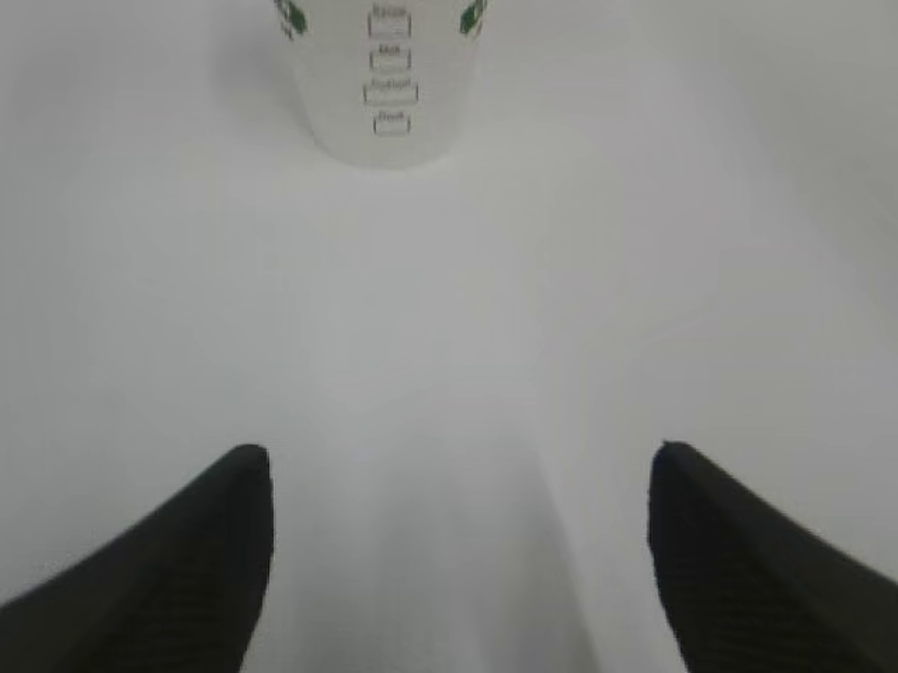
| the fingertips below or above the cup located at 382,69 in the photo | below |
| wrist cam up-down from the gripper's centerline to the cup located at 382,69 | 6.7 centimetres up |
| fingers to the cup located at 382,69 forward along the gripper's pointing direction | 12.2 centimetres |
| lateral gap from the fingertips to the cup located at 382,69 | 2.3 centimetres to the left |
